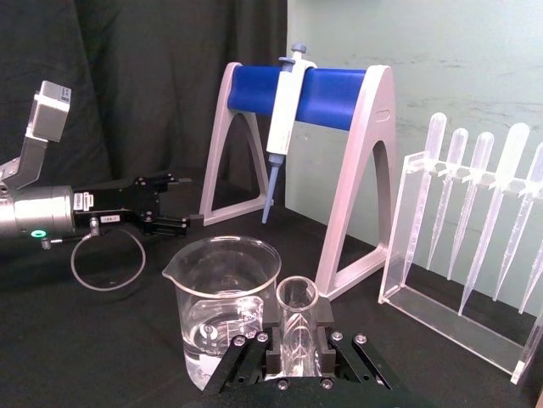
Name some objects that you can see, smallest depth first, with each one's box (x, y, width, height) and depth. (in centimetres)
- plastic transfer pipette: [458, 123, 71, 192], 27.8 cm
- plastic transfer pipette: [447, 132, 47, 148], 30.2 cm
- plastic transfer pipette: [427, 128, 41, 141], 31.6 cm
- plastic transfer pipette: [402, 112, 45, 172], 32.7 cm
- glass beaker: [163, 236, 118, 153], 34.5 cm
- clear acrylic rack: [379, 152, 164, 231], 35.1 cm
- white and blue pipette: [262, 43, 54, 181], 41.4 cm

